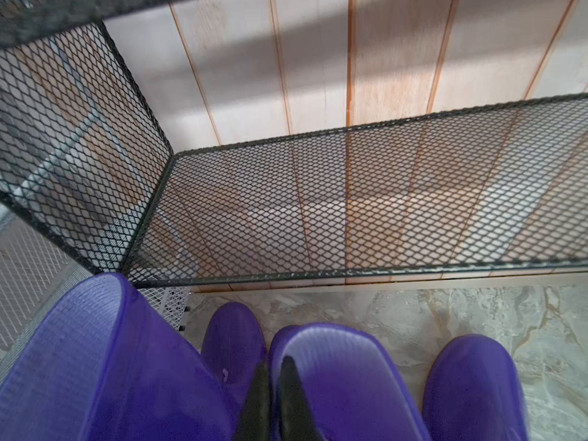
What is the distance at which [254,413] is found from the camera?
67 mm

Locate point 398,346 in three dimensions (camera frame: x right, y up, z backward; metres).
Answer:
(0.128, -0.147, -0.333)

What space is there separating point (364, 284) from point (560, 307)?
22.7 cm

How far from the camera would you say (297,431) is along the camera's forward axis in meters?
0.062

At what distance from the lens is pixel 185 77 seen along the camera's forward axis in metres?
0.194

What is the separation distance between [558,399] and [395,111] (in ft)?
1.062

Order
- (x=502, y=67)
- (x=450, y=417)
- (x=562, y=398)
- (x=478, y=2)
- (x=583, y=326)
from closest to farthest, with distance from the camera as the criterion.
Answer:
1. (x=478, y=2)
2. (x=502, y=67)
3. (x=450, y=417)
4. (x=562, y=398)
5. (x=583, y=326)

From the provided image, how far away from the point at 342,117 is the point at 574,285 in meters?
0.374

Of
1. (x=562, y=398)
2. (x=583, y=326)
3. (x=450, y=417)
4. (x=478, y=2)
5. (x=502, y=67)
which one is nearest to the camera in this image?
(x=478, y=2)

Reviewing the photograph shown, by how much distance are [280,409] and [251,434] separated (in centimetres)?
1.2

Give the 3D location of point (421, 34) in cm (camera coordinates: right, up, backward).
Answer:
(8.6, 11.9, -18.5)

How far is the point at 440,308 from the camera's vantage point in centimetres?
35.6

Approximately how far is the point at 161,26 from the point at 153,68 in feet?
0.092

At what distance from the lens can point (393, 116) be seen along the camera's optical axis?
0.224 m

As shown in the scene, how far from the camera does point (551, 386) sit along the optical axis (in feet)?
0.965

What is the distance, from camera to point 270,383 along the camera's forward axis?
0.081 meters

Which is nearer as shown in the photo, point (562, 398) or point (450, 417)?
point (450, 417)

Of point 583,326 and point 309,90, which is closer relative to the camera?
point 309,90

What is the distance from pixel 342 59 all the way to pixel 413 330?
0.306 m

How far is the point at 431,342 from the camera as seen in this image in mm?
332

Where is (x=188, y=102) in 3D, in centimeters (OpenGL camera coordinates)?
(-8.6, 9.0, -20.7)

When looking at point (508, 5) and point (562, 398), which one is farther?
point (562, 398)

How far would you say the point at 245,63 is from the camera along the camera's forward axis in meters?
0.192
